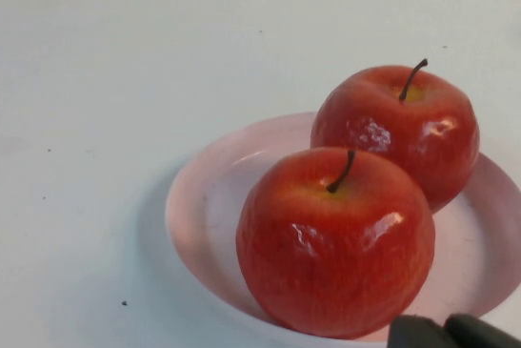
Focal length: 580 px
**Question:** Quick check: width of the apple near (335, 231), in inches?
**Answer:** about 3 inches

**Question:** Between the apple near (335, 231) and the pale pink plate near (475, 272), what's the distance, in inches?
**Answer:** about 5 inches

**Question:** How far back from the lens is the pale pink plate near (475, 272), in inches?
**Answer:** about 11 inches

